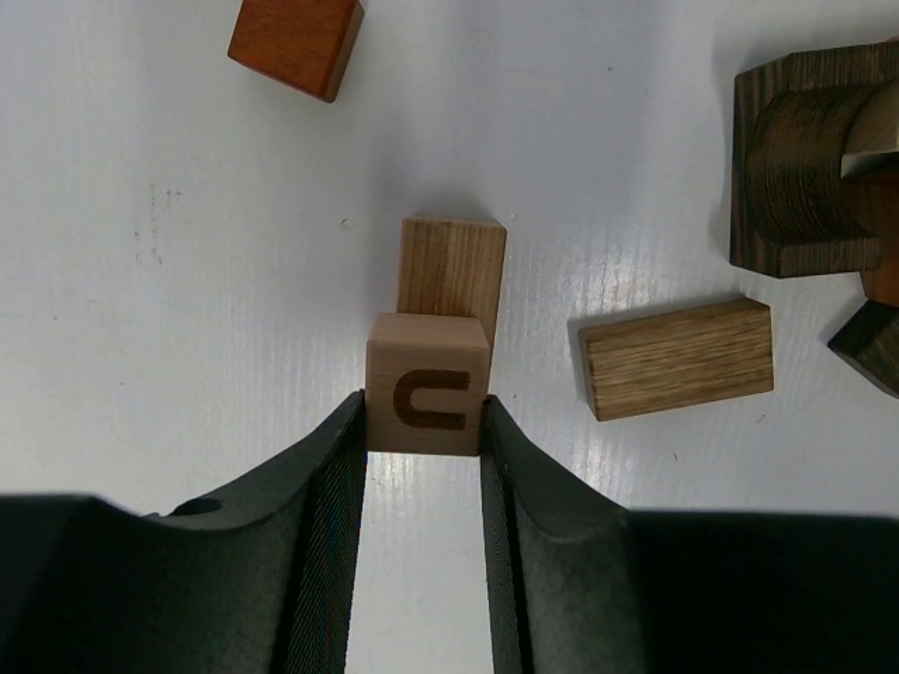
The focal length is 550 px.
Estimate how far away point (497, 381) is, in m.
0.197
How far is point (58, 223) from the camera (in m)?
0.185
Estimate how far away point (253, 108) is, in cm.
17.3
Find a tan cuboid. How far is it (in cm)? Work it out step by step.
Location: (677, 358)
Opposite edges: (583, 371), (772, 342)
Apparent size = sqrt((772 - 583)^2 + (371 - 342)^2) = 191 px
Actual size: about 6.1 cm
Depth = focal length * actual size / apparent size = 550 * 6.1 / 191 = 17.6 cm
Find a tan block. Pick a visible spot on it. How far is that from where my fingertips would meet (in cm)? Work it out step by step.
Where the fingertips would meet: pixel (425, 405), depth: about 14.9 cm
Tan block: pixel (453, 266), depth: about 15.6 cm
Forward = object depth - fingertip depth = 15.6 - 14.9 = 0.7 cm
Right of the fingertips: about 0.7 cm
Down from the fingertips: about -3.9 cm
Straight-line distance = sqrt(forward^2 + right^2 + down^2) = sqrt(0.7^2 + 0.7^2 + (-3.9)^2) = 4.0 cm
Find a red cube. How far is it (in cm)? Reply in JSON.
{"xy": [297, 42], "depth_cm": 15.5}
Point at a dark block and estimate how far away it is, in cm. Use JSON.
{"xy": [801, 169], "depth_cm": 16.4}
